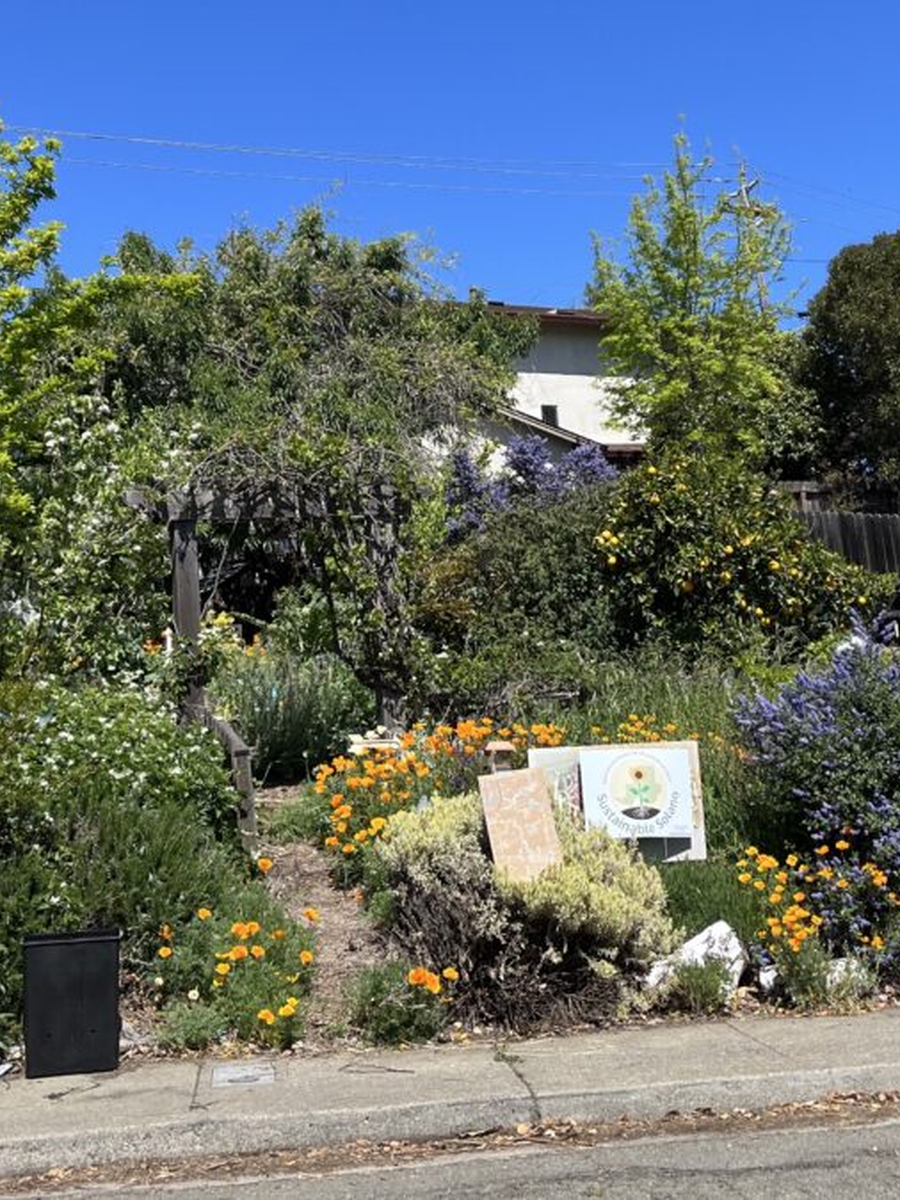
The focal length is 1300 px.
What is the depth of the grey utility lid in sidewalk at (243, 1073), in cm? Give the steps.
Endpoints: (211, 1076), (276, 1072)
True size ≈ 28.0 cm
Size in the image = √((276 - 211)² + (1076 - 1072)²) = 65 px
Distance from the camera = focal length · true size / size in the image = 1300 · 28.0 / 65 = 560.0 cm
